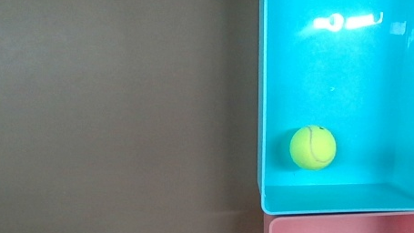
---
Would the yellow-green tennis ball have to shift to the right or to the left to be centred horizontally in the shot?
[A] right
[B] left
B
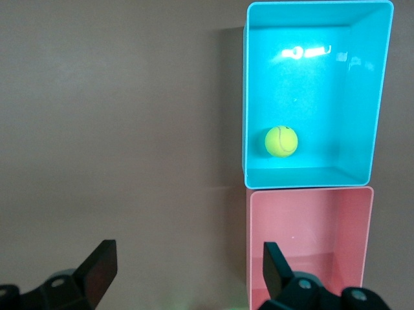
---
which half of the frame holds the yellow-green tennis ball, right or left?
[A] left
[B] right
B
